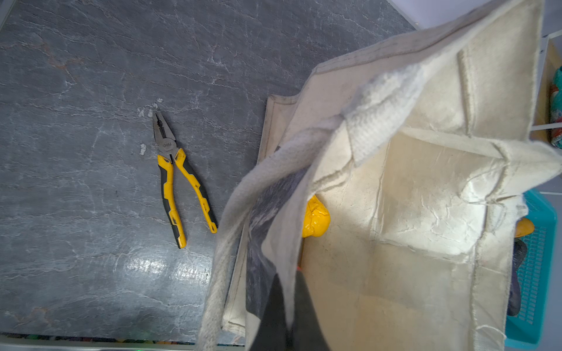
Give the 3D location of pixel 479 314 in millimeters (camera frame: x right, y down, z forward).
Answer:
(232, 157, 231)

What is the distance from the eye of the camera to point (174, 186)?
0.281 m

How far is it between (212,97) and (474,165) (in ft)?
1.147

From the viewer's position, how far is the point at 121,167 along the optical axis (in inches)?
10.21

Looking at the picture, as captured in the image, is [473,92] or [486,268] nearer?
[473,92]

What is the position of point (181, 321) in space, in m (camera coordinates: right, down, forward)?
(-0.148, 0.202, 0.285)

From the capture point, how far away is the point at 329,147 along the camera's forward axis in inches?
2.98

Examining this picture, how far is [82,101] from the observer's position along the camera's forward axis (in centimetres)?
24.5

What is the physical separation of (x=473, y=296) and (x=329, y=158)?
305mm

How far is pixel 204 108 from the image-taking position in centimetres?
29.9

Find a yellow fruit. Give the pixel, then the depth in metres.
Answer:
(316, 218), 0.306 metres

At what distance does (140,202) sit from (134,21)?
0.758ft

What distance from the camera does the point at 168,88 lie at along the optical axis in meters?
0.281

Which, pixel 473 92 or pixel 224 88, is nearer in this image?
pixel 473 92

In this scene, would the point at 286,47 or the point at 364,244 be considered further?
the point at 286,47

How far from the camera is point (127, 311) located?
260 millimetres

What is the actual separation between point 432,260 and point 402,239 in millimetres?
42

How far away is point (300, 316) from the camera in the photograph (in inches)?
2.65
